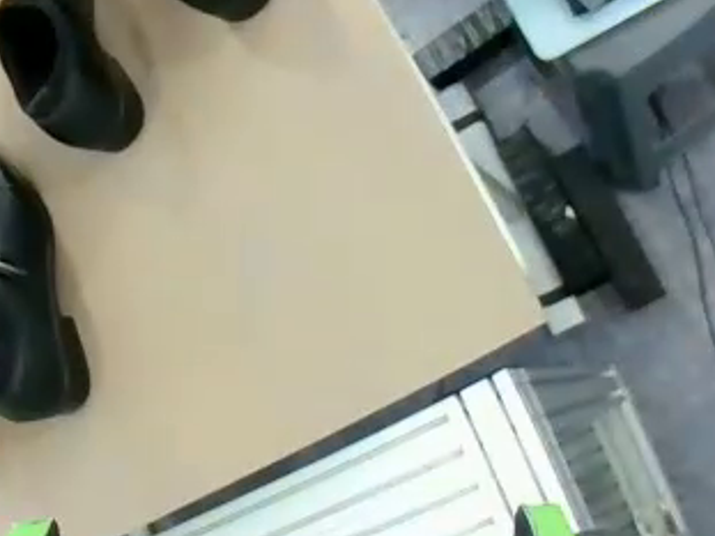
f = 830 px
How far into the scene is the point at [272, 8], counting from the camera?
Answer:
Close to 60.9 cm.
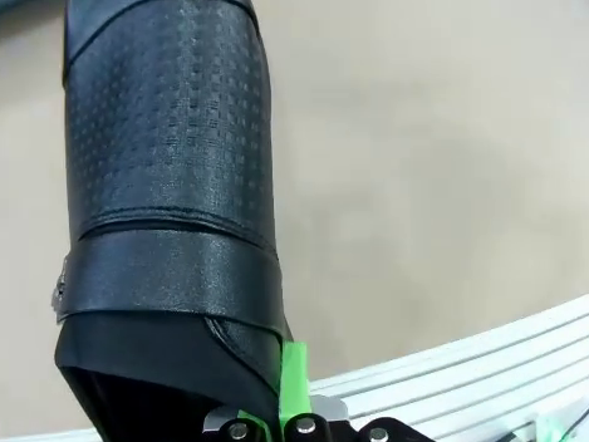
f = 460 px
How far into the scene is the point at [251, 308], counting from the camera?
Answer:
Close to 11.8 cm.
